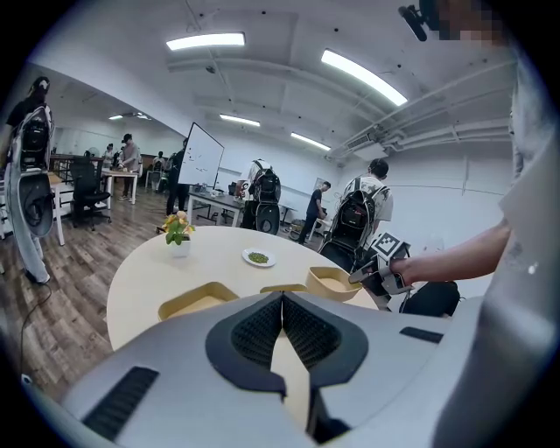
The point at (178,280) or the point at (280,122), which one's closer?

the point at (178,280)

how much deeper in the frame is the point at (241,160) than the point at (235,224)

2.59 m

Determine whether the point at (273,104) or the point at (164,156) is closer to the camera.

the point at (273,104)

